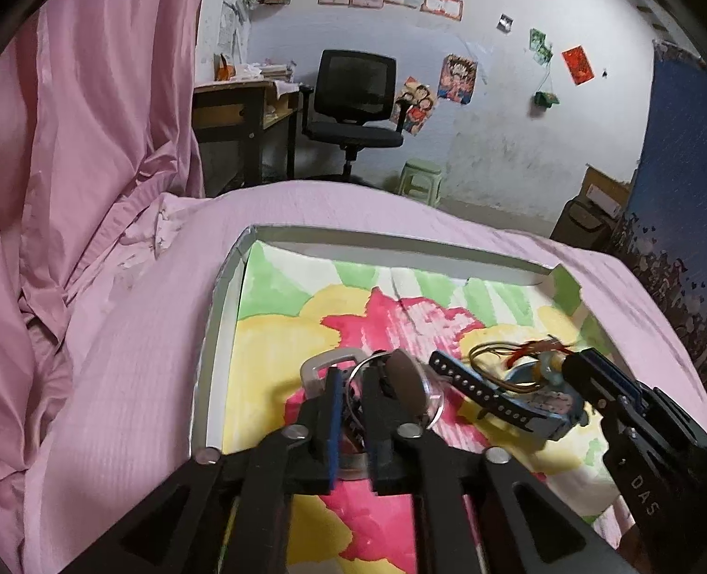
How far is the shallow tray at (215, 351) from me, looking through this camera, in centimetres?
About 13.1 centimetres.
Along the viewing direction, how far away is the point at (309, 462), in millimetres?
About 65 millimetres.
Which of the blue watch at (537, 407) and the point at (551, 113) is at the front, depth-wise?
The blue watch at (537, 407).
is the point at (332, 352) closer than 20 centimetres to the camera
Yep.
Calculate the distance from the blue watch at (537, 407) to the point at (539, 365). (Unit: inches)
About 1.0 inches.
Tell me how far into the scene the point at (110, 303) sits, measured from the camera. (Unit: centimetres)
About 32.2 centimetres.
